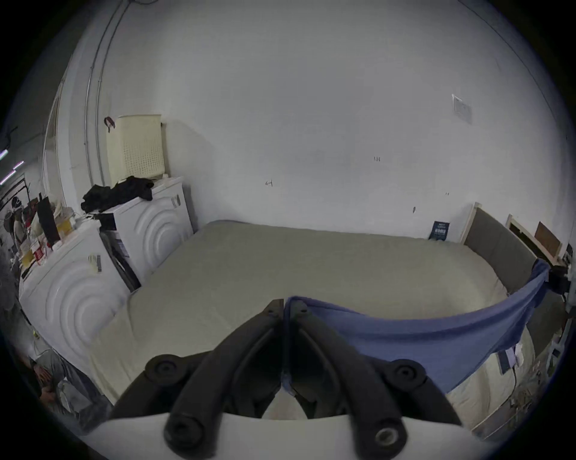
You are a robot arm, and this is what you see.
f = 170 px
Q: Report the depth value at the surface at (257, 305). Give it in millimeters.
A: Maybe 553 mm.
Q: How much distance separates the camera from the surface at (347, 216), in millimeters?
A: 1039 mm from the camera.
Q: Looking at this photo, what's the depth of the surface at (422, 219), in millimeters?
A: Somewhere near 951 mm.
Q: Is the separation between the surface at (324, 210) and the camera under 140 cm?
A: Yes
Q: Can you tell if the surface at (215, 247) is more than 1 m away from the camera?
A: No
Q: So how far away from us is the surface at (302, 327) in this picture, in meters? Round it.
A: Looks like 0.08 m.
